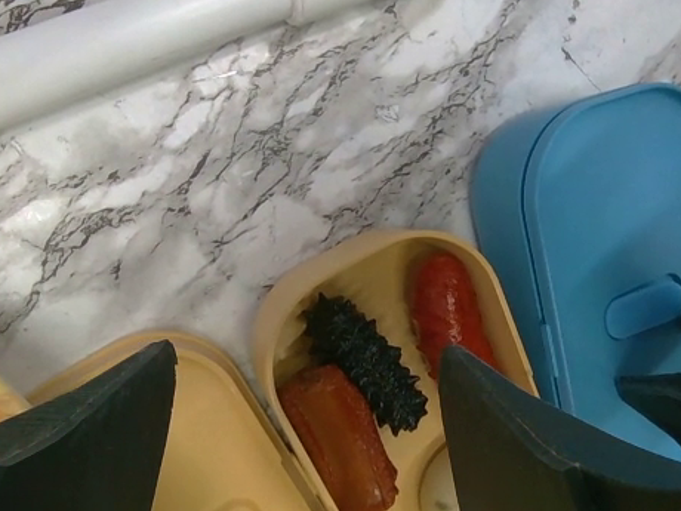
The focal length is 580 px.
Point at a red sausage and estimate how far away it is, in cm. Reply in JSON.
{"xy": [443, 305], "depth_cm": 24.0}
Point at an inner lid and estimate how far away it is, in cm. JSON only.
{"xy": [625, 194], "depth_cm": 24.1}
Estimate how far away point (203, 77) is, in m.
0.23
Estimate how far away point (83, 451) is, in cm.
9.4
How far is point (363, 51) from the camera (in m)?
0.25
